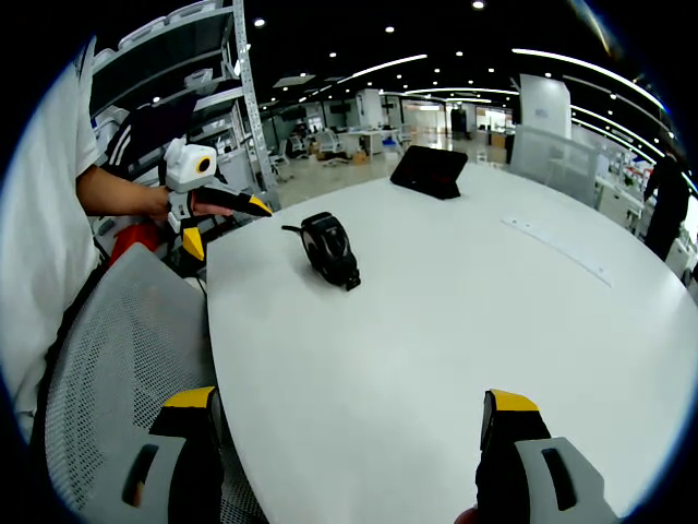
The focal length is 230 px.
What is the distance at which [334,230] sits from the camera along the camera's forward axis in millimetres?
283

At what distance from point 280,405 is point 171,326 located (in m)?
0.181

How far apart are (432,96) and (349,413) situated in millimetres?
6736

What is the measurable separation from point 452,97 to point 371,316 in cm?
670.9

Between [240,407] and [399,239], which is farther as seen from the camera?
[399,239]

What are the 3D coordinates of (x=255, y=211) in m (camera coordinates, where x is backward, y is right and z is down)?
(-0.352, -0.161, -0.111)

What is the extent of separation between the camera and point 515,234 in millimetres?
358

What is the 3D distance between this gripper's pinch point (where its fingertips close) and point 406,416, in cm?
8.0

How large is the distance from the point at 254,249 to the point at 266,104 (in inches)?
233.94

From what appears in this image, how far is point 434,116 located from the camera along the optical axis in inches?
174.45

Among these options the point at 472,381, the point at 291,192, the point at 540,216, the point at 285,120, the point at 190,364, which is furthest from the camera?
the point at 285,120

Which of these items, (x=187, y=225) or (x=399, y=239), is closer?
(x=187, y=225)

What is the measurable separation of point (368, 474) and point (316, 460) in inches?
1.69

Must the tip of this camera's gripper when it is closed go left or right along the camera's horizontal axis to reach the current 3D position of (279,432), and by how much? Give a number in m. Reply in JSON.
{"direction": "left", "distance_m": 0.068}

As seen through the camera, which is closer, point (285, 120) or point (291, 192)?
point (291, 192)

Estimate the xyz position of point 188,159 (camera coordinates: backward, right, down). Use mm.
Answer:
(-230, -227, -164)

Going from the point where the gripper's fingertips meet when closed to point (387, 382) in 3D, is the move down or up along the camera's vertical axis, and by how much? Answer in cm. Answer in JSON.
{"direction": "down", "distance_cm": 3.4}

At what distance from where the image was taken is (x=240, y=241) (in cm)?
48.5

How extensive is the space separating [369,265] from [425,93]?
6.581 metres

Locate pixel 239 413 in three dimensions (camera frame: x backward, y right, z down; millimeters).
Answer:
(-179, -110, 133)

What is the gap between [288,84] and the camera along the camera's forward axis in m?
3.884

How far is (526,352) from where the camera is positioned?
0.185 m

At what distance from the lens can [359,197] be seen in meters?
0.574

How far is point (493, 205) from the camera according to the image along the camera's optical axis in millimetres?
462

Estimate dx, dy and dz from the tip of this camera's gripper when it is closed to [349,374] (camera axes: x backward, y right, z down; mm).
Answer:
(-81, -6, 30)

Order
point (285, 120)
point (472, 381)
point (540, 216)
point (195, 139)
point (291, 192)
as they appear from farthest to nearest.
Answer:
point (285, 120), point (291, 192), point (195, 139), point (540, 216), point (472, 381)

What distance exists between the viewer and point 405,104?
4486 mm
